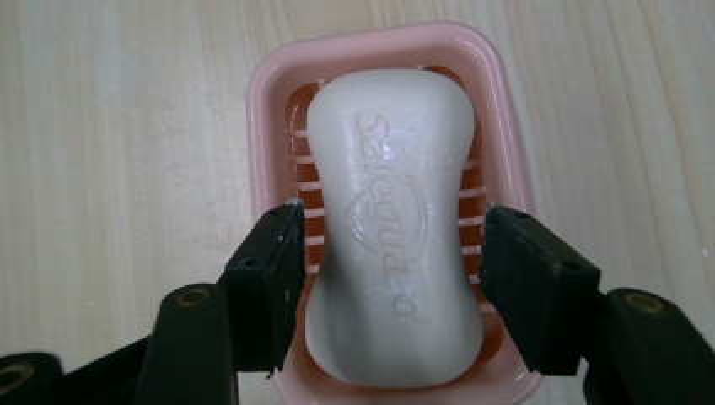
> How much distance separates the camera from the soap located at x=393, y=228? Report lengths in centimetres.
9.8 cm, roughly.
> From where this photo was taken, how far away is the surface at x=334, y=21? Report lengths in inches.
It's roughly 6.1 in from the lens.
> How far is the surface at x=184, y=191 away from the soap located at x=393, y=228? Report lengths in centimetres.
Straight line: 9.8 cm.
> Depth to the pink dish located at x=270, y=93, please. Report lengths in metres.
It's about 0.119 m away.
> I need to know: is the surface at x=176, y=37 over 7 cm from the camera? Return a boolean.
True
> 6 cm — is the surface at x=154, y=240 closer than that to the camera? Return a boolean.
False
